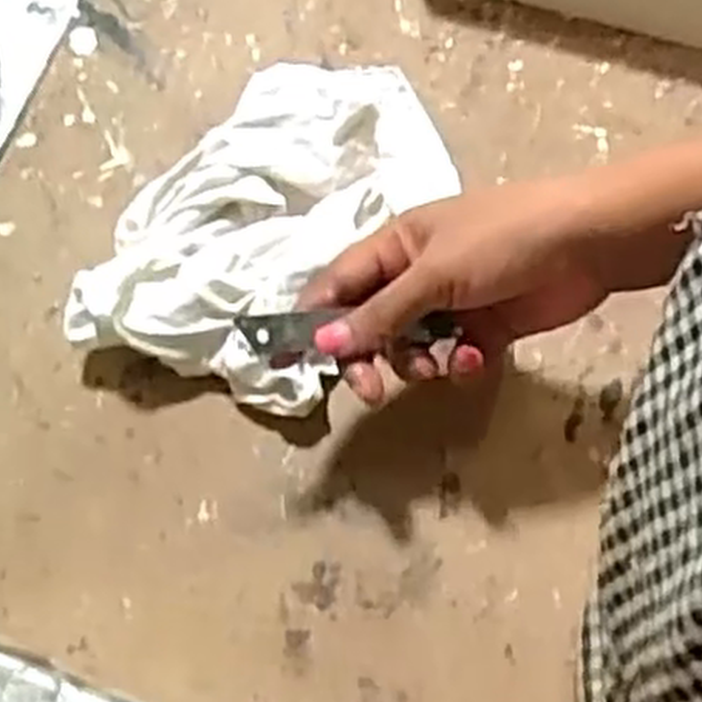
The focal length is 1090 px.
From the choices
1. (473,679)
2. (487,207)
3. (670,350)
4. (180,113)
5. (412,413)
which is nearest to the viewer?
(670,350)

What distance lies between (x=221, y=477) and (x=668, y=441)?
257mm

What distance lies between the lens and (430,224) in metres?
0.46

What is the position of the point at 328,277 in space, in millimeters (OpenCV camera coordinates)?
(-9, -32, 474)

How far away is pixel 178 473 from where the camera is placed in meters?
0.54

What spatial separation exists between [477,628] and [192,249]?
9.11 inches

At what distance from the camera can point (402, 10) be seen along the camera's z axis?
2.058 feet

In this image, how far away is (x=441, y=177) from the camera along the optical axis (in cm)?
53.9

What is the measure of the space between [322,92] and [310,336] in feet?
0.49

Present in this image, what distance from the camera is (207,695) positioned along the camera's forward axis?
49.8 cm

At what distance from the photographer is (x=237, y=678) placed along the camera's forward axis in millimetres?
501

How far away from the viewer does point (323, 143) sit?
54.9 cm

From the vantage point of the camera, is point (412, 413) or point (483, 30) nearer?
point (412, 413)

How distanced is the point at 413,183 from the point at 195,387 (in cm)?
14.9

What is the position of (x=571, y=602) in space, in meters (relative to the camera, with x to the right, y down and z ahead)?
(0.102, 0.116, 0.500)

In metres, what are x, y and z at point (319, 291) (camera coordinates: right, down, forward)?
(-0.013, -0.026, 0.472)

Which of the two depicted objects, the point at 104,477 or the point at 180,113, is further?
the point at 180,113

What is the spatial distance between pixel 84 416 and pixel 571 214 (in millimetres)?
266

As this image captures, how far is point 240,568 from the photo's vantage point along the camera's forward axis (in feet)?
1.70

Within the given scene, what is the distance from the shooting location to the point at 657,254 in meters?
0.44

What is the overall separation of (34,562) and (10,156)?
0.22 meters

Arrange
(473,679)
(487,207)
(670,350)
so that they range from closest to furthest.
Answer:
(670,350) → (487,207) → (473,679)

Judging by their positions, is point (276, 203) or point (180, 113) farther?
point (180, 113)
